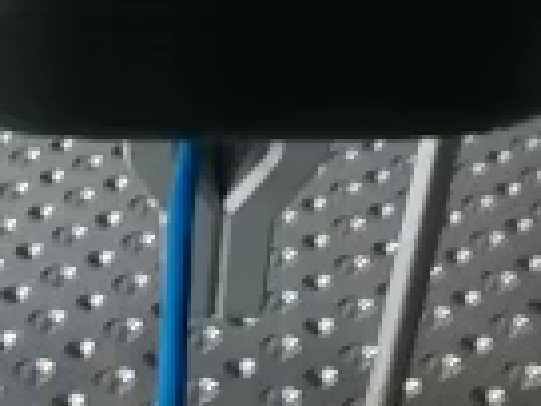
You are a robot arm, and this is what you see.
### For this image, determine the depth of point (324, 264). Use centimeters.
Close to 34.1 centimeters.

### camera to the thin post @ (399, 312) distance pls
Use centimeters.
Approximately 24.7 centimeters.

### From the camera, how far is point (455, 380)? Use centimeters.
Depth: 30.5 centimeters.

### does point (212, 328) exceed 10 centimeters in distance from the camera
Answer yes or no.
yes

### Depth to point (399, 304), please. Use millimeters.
I'd say 246 millimeters.

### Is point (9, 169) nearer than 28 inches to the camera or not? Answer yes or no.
yes

